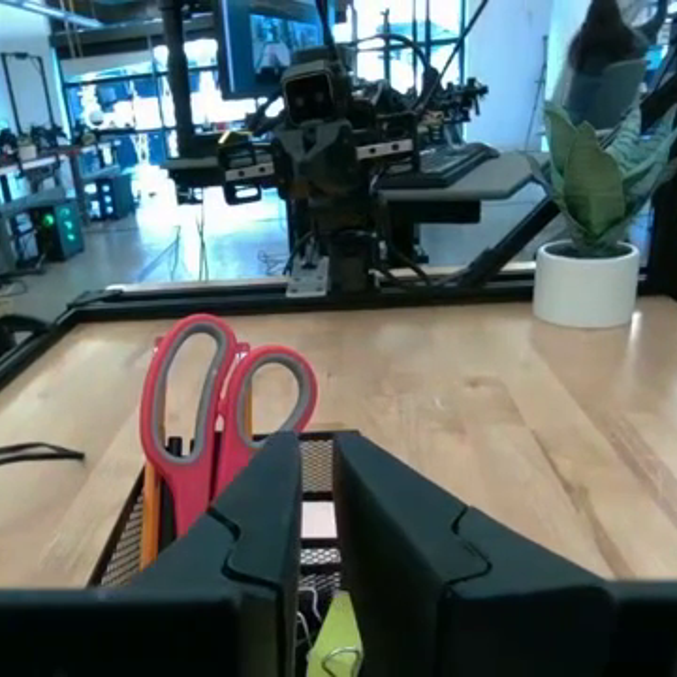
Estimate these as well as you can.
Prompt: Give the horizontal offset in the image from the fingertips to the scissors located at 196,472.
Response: left by 3.3 centimeters

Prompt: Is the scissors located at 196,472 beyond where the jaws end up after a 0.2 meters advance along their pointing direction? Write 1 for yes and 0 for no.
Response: 0

